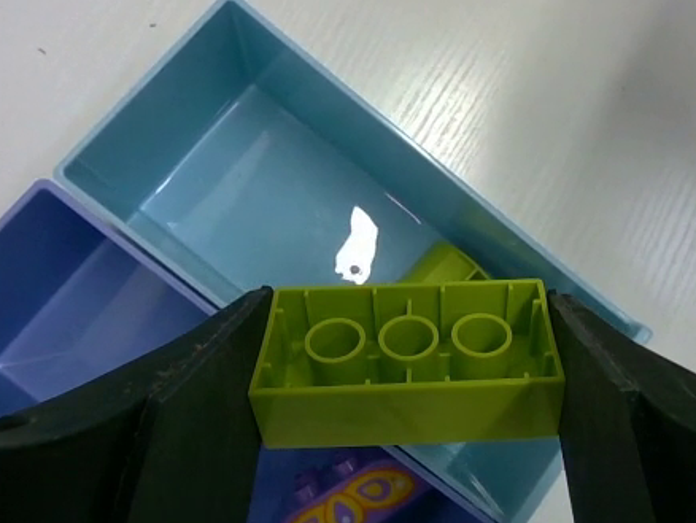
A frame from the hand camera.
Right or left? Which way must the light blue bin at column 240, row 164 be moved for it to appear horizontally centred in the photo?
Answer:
right
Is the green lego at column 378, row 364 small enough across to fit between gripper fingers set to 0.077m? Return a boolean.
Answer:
True
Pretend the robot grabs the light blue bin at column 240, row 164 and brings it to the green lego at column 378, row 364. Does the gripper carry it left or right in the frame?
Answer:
right
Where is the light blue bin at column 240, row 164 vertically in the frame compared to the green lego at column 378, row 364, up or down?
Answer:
up
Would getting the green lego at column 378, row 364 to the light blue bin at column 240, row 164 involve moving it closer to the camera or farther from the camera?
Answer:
farther
